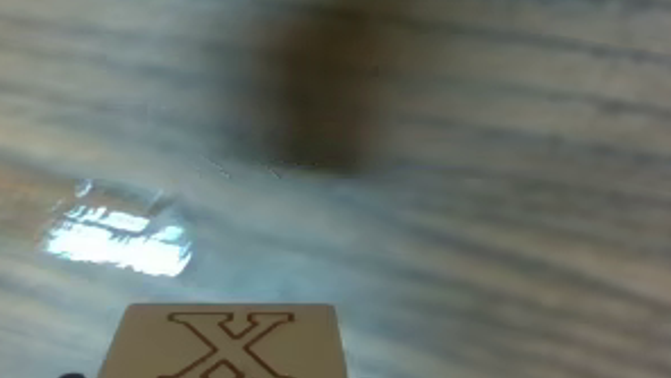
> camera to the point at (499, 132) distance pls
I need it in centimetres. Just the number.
13.6
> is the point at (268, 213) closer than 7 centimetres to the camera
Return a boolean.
False
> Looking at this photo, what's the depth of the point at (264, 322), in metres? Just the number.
0.107
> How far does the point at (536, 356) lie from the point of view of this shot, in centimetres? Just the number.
15.8
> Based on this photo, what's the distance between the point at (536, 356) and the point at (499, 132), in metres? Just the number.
0.050
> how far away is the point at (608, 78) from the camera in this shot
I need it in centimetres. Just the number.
13.2
